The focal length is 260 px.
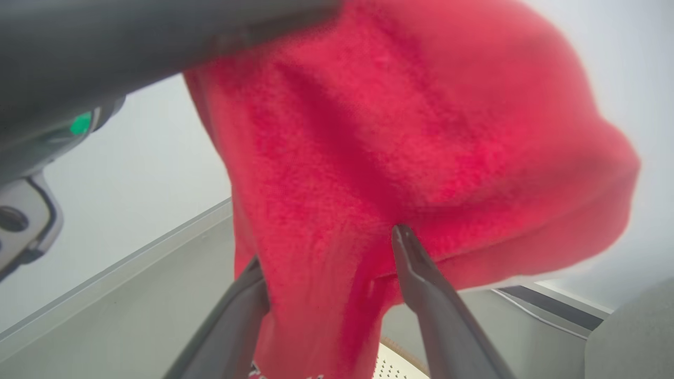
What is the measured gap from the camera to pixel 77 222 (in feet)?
1.813

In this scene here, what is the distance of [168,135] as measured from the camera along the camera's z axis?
64.0cm

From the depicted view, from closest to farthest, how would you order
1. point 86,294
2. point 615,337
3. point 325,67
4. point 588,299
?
1. point 325,67
2. point 615,337
3. point 588,299
4. point 86,294

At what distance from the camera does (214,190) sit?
0.796 meters

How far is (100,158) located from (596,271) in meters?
1.051

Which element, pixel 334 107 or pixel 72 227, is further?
pixel 72 227

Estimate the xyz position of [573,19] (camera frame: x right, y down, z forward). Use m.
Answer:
(0.332, -0.266, 0.337)

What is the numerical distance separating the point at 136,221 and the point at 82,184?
0.150 m

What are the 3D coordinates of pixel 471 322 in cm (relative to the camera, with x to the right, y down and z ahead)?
(3.4, 2.8, 6.4)

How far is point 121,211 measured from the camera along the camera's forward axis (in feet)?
2.030

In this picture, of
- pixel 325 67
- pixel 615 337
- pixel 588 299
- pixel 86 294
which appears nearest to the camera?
pixel 325 67

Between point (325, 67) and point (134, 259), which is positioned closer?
point (325, 67)

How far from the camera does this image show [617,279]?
18.48 inches

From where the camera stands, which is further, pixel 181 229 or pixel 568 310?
pixel 181 229

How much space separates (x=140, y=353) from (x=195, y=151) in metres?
0.506

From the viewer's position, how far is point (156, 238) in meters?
0.712

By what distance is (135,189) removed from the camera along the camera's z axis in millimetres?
625

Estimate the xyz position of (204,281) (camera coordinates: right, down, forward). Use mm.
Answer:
(-367, 203, 721)

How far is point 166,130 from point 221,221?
33.8cm

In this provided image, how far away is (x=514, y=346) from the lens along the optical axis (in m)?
0.537

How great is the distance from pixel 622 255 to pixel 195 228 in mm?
1016

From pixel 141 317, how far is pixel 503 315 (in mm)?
883

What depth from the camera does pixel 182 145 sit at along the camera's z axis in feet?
2.216
